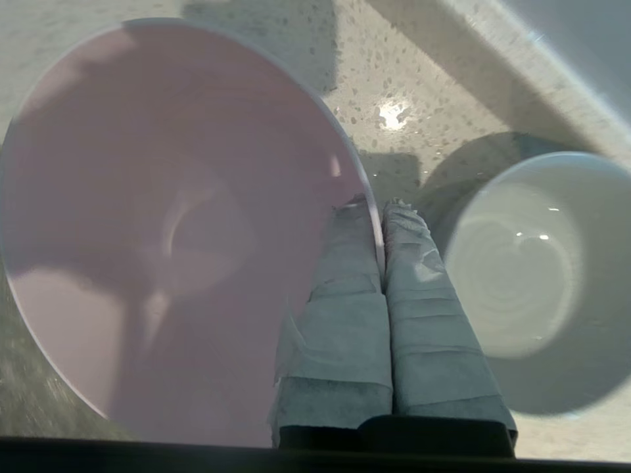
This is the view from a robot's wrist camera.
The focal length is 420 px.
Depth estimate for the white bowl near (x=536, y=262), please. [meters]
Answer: 0.230 m
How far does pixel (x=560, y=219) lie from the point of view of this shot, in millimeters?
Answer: 224 mm
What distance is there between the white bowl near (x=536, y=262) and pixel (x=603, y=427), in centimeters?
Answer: 11.5 cm
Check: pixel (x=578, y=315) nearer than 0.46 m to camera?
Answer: yes
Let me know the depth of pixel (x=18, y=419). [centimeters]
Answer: 40.7 cm
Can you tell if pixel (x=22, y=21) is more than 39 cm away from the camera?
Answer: no
